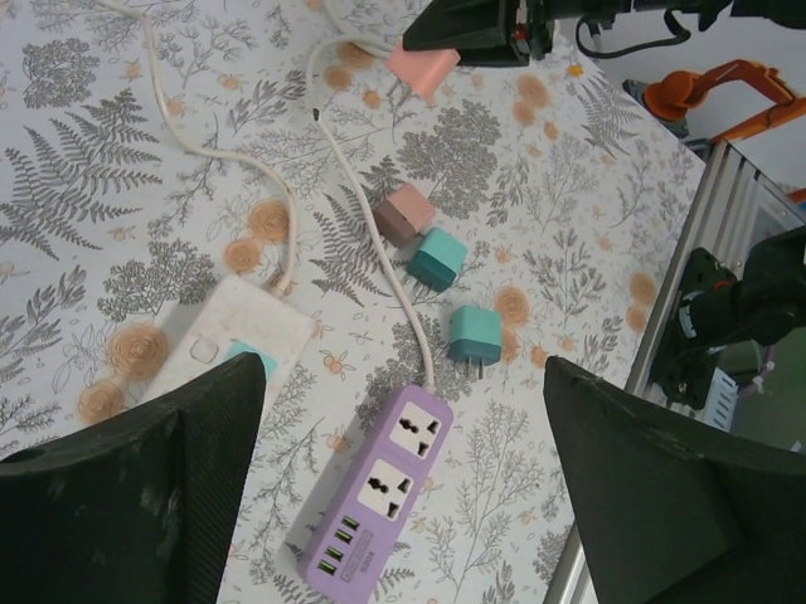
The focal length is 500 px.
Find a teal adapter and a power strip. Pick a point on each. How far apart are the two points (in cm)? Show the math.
Teal adapter: pixel (437, 261), depth ≈ 43.6 cm
Power strip: pixel (345, 556), depth ≈ 33.6 cm
Offset in the image plane ≈ 22.3 cm
Depth offset = 43.6 - 33.6 = 10.0 cm
Total distance = √(offset in the image plane² + depth offset²) = √(22.3² + 10.0²) = 24.4 cm
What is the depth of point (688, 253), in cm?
59.8
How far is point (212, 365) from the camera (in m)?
0.341
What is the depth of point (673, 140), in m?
0.658
